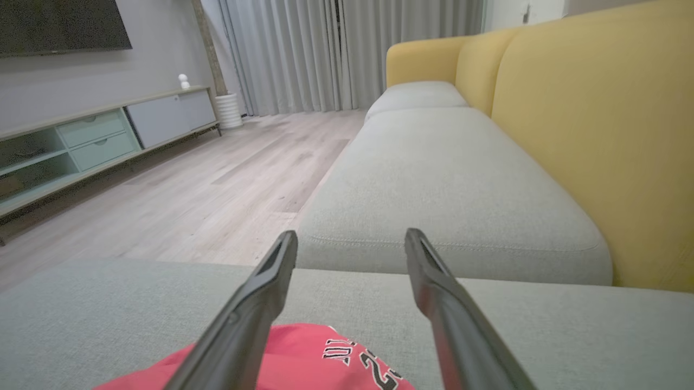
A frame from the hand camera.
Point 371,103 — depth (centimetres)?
336.0 centimetres.
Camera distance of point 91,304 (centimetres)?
34.0 centimetres.
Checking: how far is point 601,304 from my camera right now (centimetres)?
28.0 centimetres.
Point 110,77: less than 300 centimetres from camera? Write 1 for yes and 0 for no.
1
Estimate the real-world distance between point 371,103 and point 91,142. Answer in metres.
2.766 metres.
